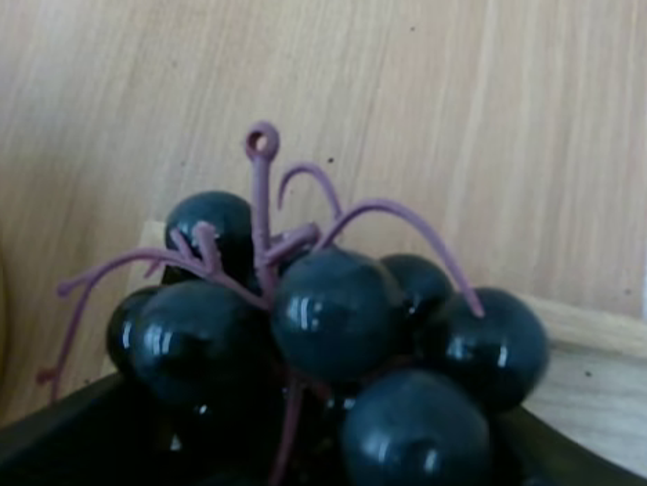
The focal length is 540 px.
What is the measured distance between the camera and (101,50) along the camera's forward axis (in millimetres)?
172

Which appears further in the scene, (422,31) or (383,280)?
(422,31)

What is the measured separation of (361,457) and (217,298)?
0.035 meters

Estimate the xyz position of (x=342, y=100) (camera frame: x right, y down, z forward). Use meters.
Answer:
(0.006, -0.041, 0.156)

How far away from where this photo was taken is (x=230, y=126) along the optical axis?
160 millimetres

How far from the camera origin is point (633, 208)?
0.137 m

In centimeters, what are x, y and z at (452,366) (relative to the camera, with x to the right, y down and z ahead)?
(2.0, 1.9, 8.0)

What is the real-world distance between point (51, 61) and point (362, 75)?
9.8 cm

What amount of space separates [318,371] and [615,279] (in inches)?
3.68

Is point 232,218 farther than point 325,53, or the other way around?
point 325,53

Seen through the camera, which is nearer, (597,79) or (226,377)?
(226,377)

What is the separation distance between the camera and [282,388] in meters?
0.094

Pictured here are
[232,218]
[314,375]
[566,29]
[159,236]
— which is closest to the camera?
[314,375]

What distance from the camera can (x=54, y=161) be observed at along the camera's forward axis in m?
0.166

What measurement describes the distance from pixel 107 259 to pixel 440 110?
0.341 ft

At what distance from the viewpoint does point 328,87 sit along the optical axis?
0.157m

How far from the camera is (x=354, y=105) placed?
0.508 ft

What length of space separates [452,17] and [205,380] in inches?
4.97

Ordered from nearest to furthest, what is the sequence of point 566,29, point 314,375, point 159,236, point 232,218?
point 314,375, point 232,218, point 159,236, point 566,29

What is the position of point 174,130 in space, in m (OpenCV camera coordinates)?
(-0.044, -0.033, 0.162)

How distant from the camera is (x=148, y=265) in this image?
0.153 m

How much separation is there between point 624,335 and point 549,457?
0.048m

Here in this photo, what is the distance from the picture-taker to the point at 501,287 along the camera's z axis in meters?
0.138
